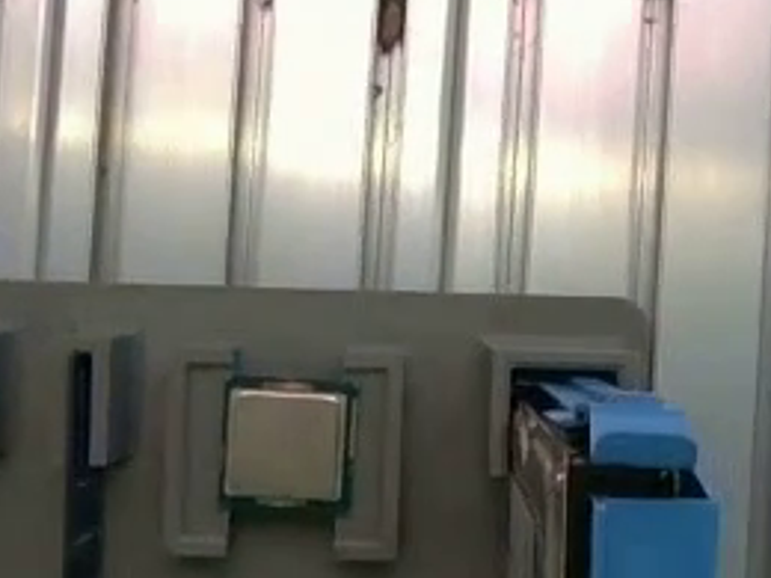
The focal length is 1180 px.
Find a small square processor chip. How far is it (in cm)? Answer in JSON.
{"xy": [283, 446], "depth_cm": 32.6}
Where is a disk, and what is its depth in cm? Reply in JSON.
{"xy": [585, 529], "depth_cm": 19.1}
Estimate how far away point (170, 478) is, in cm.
32.8
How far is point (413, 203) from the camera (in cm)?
35.0
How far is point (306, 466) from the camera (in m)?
0.326
